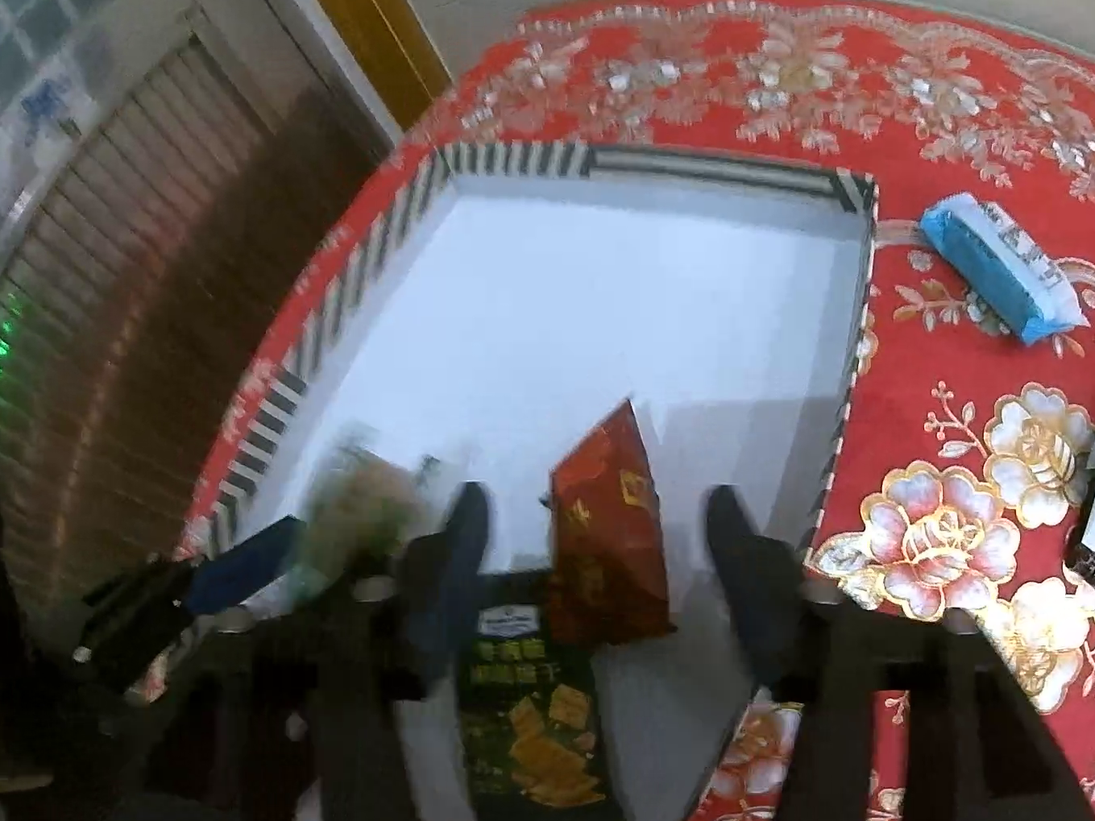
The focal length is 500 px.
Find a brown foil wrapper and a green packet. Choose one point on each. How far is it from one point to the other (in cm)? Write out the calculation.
Brown foil wrapper: at (607, 591), depth ~ 11.9 cm
Green packet: at (527, 690), depth ~ 13.3 cm
Gap in the image plane ~ 5.0 cm
Depth gap = 13.3 - 11.9 = 1.4 cm
Straight-line distance = sqrt(gap in the image plane**2 + depth gap**2) = sqrt(5.0**2 + 1.4**2) = 5.2 cm
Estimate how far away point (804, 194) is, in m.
0.176
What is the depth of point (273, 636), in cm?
6.3
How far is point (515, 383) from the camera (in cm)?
20.1
